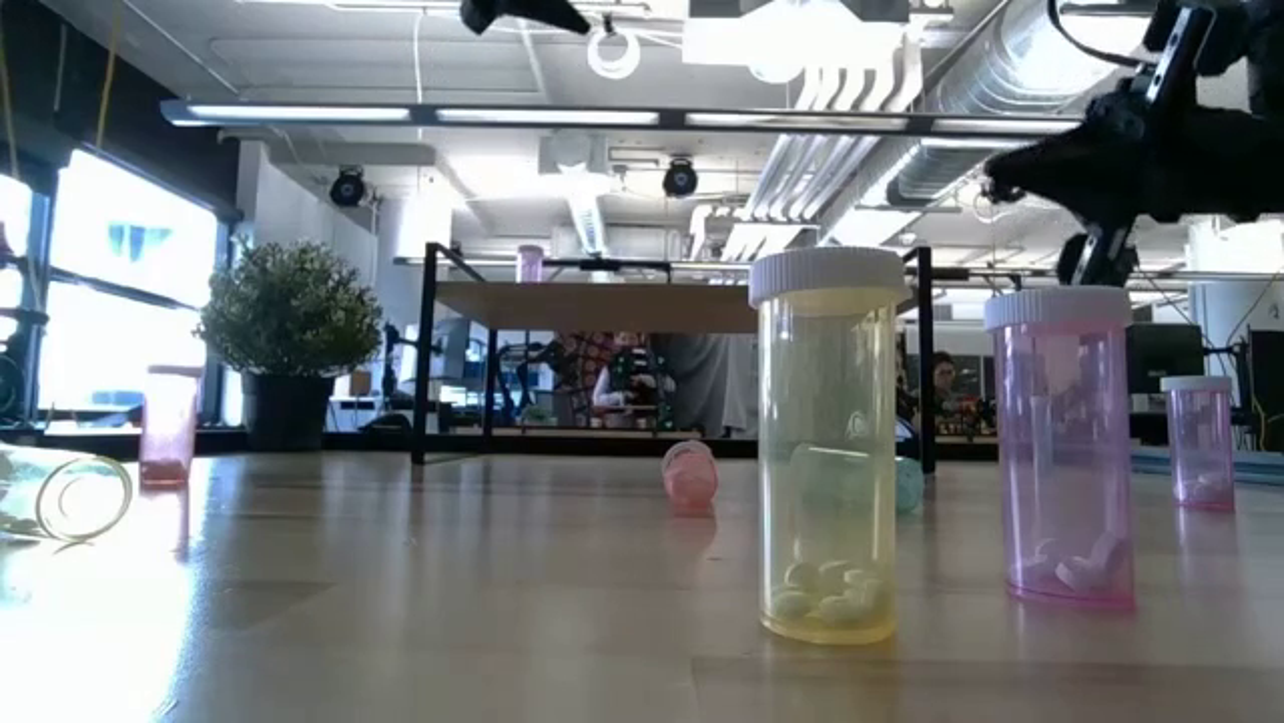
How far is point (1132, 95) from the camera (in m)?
0.426
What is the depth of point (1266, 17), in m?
0.393
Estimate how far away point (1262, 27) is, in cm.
39.5
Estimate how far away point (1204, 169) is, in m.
0.369
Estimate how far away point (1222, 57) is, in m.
0.332
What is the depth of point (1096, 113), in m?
0.401
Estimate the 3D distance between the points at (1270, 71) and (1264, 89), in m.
0.010
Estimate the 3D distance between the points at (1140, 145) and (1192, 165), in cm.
3.4
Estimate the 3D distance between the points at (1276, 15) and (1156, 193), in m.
0.120
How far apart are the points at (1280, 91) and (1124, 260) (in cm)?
12.7
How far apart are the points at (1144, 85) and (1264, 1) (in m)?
0.073
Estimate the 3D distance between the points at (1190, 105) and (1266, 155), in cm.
5.2
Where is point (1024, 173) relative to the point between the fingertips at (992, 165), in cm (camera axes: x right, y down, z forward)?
1.4, 0.8, -1.0
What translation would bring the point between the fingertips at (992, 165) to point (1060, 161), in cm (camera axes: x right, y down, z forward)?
2.8, 0.4, -2.2
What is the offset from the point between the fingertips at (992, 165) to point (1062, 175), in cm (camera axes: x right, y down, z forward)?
3.9, 0.8, -0.8
